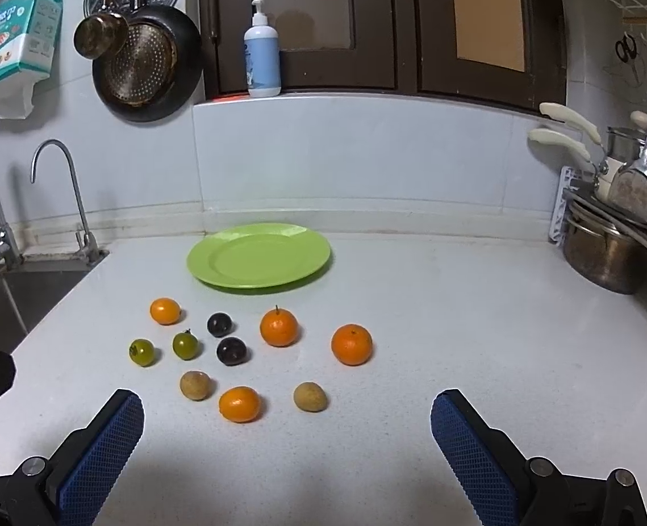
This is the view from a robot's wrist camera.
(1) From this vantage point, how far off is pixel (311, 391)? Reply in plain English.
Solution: 281 millimeters or so.
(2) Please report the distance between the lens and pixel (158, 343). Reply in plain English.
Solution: Pixel (158, 343) sits about 359 millimeters away.
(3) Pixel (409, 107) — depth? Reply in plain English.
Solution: I'd say 554 millimeters.
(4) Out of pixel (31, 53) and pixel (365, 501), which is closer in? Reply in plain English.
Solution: Pixel (365, 501) is closer to the camera.
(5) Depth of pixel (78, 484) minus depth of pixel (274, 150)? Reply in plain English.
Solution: About -536 millimeters.
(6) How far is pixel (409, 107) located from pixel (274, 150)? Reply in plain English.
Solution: 249 millimeters
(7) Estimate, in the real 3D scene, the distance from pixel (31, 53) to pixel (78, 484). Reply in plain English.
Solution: My estimate is 727 millimeters.
